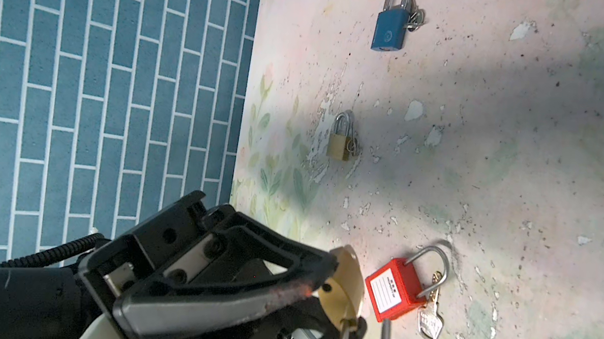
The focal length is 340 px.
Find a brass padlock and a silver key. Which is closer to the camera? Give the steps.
Brass padlock: at (340, 150), depth ~ 39.8 cm
Silver key: at (431, 324), depth ~ 28.1 cm
Comparison: 28.1 < 39.8
Answer: silver key
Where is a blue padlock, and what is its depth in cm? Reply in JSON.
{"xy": [401, 19], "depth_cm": 33.0}
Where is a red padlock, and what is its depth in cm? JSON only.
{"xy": [398, 294], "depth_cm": 28.7}
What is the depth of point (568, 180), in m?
0.208
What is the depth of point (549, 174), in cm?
21.7
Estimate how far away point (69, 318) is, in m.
0.181
